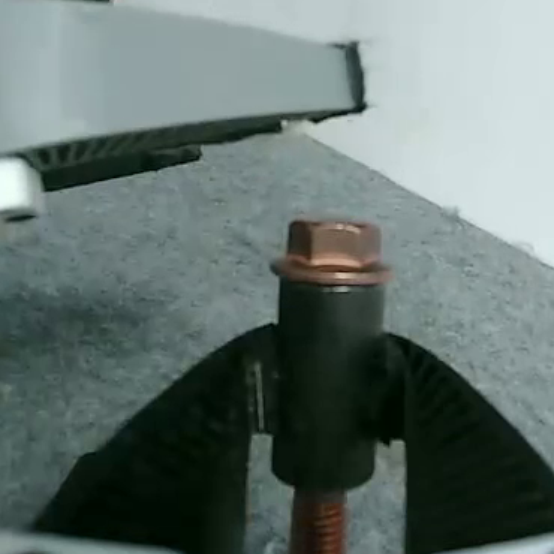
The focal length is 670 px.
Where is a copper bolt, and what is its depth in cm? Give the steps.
Location: (328, 252)
Opposite edges: (330, 284), (332, 222)
Size in the image = sqrt((332 - 330)^2 + (284 - 222)^2) = 62 px
Actual size: about 1.0 cm
Depth = focal length * actual size / size in the image = 670 * 1.0 / 62 = 10.8 cm
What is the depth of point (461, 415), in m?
0.102
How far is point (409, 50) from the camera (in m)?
0.525
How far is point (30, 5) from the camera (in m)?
0.094
